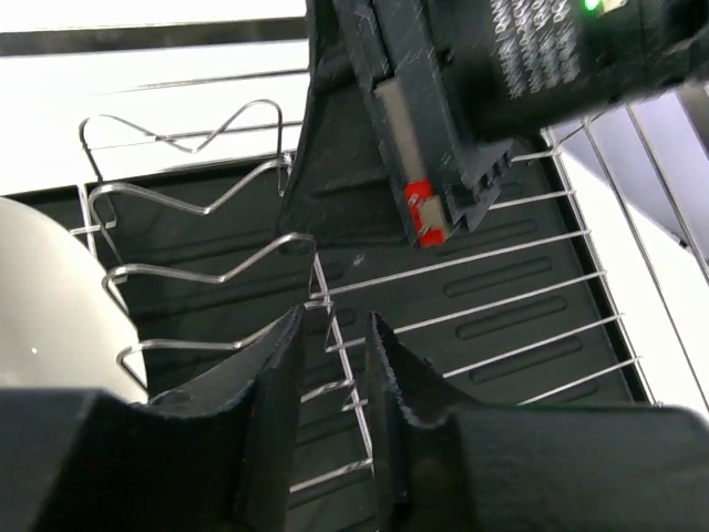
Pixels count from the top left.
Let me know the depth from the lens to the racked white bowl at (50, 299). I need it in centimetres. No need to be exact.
20 cm
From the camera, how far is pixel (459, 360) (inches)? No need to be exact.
11 in
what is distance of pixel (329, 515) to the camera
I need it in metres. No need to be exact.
0.23 m
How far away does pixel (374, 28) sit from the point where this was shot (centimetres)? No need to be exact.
11 cm
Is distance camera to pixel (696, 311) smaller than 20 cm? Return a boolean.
False
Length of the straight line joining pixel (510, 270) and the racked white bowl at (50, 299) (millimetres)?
274 mm
